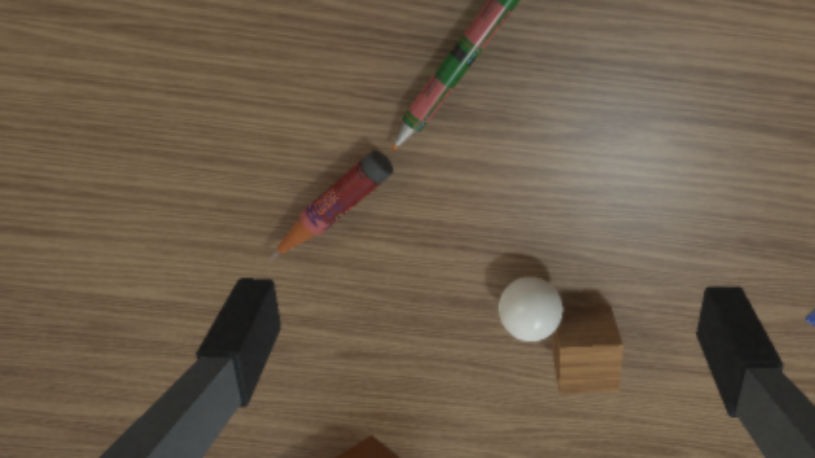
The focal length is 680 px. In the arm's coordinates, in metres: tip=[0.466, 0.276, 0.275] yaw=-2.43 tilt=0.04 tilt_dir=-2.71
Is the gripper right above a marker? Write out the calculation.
Marker: at (480, 31)
Spot straight below the gripper: (474, 53)
Error right in the picture ≈ 0.003 m
Error up in the picture ≈ 0.012 m
Picture right, in the arm's axes = (cos(yaw), sin(yaw)) = (cos(-2.43), sin(-2.43)) = (-0.757, -0.653)
Picture up, in the arm's axes = (-sin(yaw), cos(yaw)) = (0.653, -0.757)
Move = error right * picture right + error up * picture up = 0.003 * (-0.757, -0.653) + 0.012 * (0.653, -0.757) = (0.006, -0.011) m
New position = tip + move = (0.466, 0.276) + (0.006, -0.011) = (0.472, 0.265) m
Distance to move = sqrt(0.006^2 + (-0.011)^2) = 0.013 m
Lined up (within 0.02 m)? 0.013 < 0.02, so yes
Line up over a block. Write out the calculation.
Block: at (587, 351)
Spot straight below the gripper: (474, 53)
Error right in the picture ≈ 0.070 m
Error up in the picture ≈ -0.183 m
Picture right, in the arm's axes = (cos(yaw), sin(yaw)) = (cos(-2.43), sin(-2.43)) = (-0.757, -0.653)
Picture up, in the arm's axes = (-sin(yaw), cos(yaw)) = (0.653, -0.757)
Move = error right * picture right + error up * picture up = 0.070 * (-0.757, -0.653) + (-0.183) * (0.653, -0.757) = (-0.172, 0.093) m
New position = tip + move = (0.466, 0.276) + (-0.172, 0.093) = (0.294, 0.369) m
Distance to move = sqrt((-0.172)^2 + 0.093^2) = 0.196 m
Already lined up (within 0.02 m)? 0.196 >= 0.02, so no
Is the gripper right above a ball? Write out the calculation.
Ball: at (530, 309)
Spot straight below the gripper: (474, 53)
Error right in the picture ≈ 0.033 m
Error up in the picture ≈ -0.151 m
Picture right, in the arm's axes = (cos(yaw), sin(yaw)) = (cos(-2.43), sin(-2.43)) = (-0.757, -0.653)
Picture up, in the arm's axes = (-sin(yaw), cos(yaw)) = (0.653, -0.757)
Move = error right * picture right + error up * picture up = 0.033 * (-0.757, -0.653) + (-0.151) * (0.653, -0.757) = (-0.124, 0.093) m
New position = tip + move = (0.466, 0.276) + (-0.124, 0.093) = (0.342, 0.369) m
Distance to move = sqrt((-0.124)^2 + 0.093^2) = 0.155 m
Lined up (within 0.02 m)? 0.155 >= 0.02, so no
